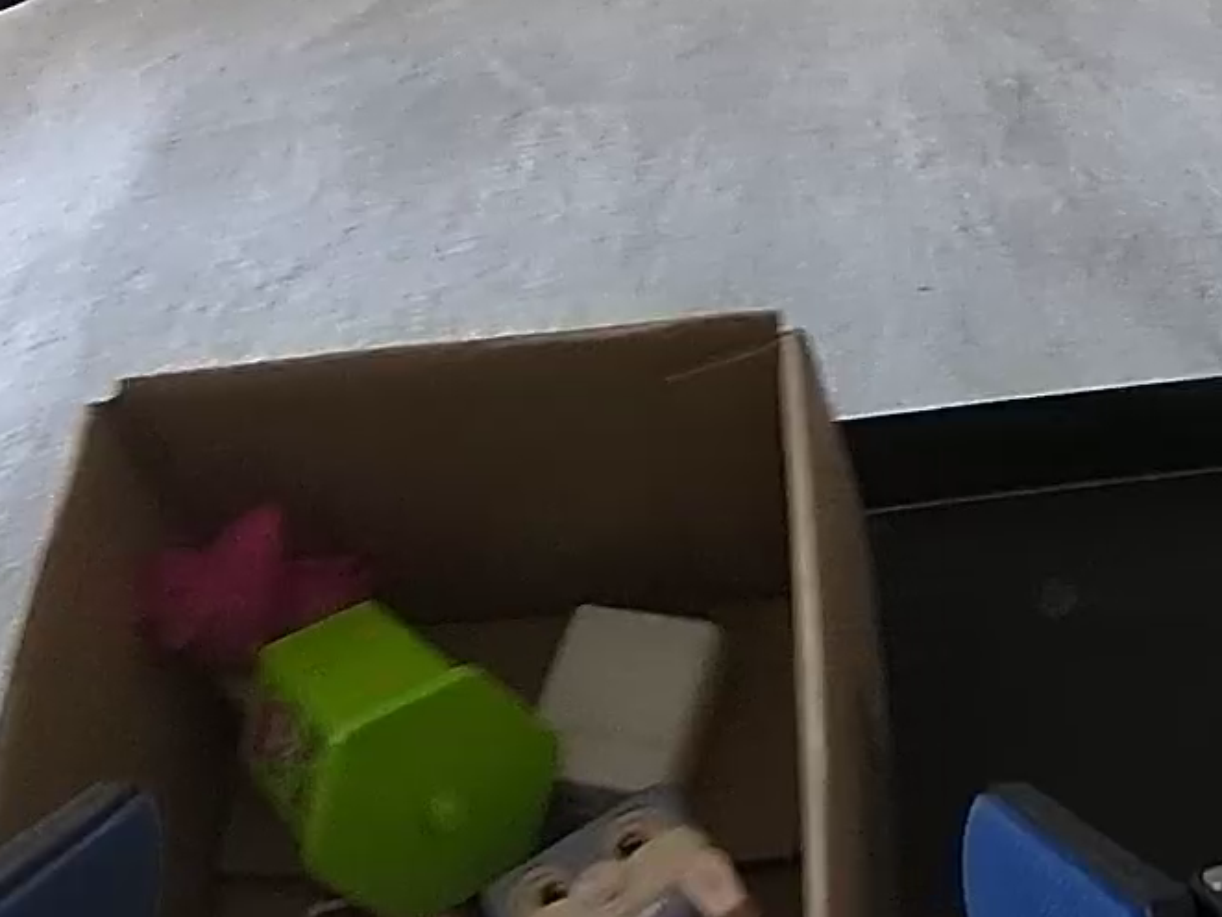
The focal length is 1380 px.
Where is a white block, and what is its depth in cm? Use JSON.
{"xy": [636, 694], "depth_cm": 28.9}
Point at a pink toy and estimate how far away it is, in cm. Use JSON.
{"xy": [235, 579], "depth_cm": 28.2}
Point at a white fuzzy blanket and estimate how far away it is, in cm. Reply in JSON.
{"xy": [586, 106], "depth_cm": 49.9}
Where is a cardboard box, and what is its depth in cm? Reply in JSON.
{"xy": [836, 714], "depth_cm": 21.2}
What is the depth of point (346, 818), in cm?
25.1
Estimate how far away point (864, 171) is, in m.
0.44
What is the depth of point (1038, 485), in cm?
32.7
